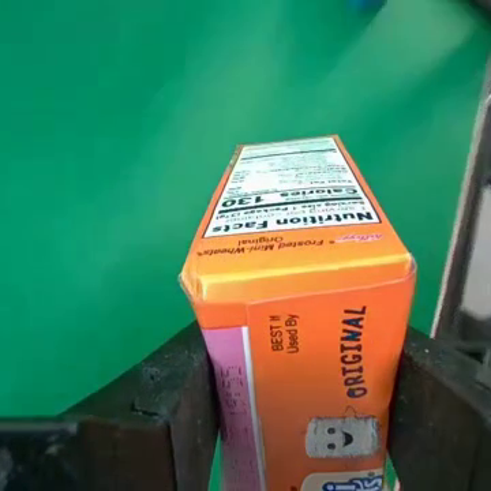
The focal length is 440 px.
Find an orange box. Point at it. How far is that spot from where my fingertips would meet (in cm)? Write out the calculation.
Where the fingertips would meet: pixel (296, 327), depth ~ 11.0 cm
Orange box: pixel (300, 314), depth ~ 7.6 cm
Ahead = object depth - fingertip depth = 7.6 - 11.0 = -3.4 cm
Right of the fingertips ~ -0.2 cm
Down from the fingertips ~ -0.8 cm
Distance = sqrt(ahead**2 + right**2 + down**2) = sqrt((-3.4)**2 + (-0.2)**2 + (-0.8)**2) = 3.5 cm
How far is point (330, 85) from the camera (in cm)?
37.9
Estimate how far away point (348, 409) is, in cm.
8.5
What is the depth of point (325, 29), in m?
0.393
